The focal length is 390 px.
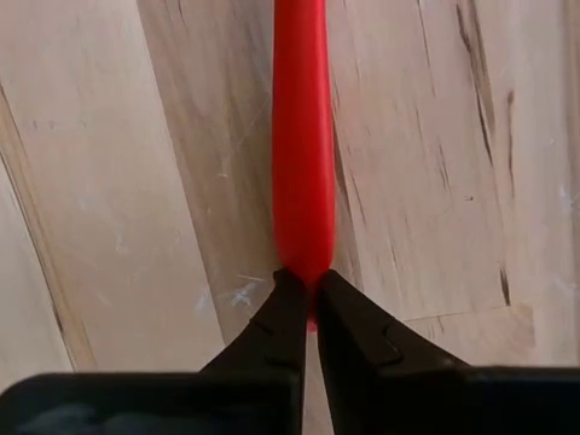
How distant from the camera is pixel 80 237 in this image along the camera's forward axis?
109mm

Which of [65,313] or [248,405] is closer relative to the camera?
[248,405]

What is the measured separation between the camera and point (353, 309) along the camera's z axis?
0.079m

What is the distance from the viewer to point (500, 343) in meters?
0.108

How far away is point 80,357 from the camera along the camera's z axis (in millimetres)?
119

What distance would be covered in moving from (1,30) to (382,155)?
10.2 cm

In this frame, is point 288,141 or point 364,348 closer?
point 364,348

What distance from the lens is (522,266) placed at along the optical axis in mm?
102

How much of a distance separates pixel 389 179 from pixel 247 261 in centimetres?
4.3

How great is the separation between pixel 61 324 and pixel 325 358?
84 mm

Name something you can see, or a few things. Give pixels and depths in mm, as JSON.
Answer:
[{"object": "red handle", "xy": [302, 134], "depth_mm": 88}]

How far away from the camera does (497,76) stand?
0.092 metres

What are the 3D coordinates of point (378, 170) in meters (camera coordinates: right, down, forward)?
(0.022, -0.012, 0.099)

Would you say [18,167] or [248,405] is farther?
[18,167]

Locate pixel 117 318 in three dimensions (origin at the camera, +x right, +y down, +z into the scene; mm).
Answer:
(-52, 30, 115)

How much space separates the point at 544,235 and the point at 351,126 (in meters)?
0.056

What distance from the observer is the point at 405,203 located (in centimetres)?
10.1

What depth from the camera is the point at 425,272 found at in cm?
10.5
